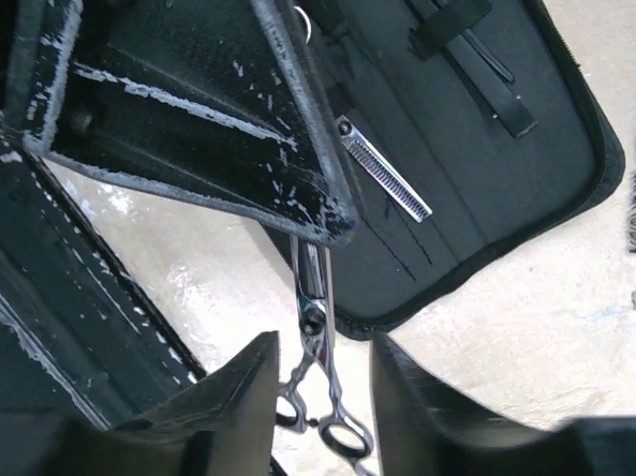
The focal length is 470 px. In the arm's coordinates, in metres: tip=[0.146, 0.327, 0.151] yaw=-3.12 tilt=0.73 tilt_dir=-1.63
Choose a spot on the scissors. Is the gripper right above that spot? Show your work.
Scissors: at (312, 273)
Spot straight below the gripper: (320, 334)
Error right in the image ~ -0.003 m
Error up in the image ~ 0.022 m
Image right, in the arm's axes = (cos(yaw), sin(yaw)) = (cos(-3.12), sin(-3.12)) = (-1.000, -0.022)
Image up, in the arm's axes = (-sin(yaw), cos(yaw)) = (0.022, -1.000)
Move = error right * image right + error up * image up = -0.003 * (-1.000, -0.022) + 0.022 * (0.022, -1.000) = (0.003, -0.022) m
Target = tip + move = (0.146, 0.327) + (0.003, -0.022) = (0.149, 0.305) m
Distance to move = sqrt(0.003**2 + (-0.022)**2) = 0.022 m
Lined up (within 0.02 m)? 0.022 >= 0.02, so no
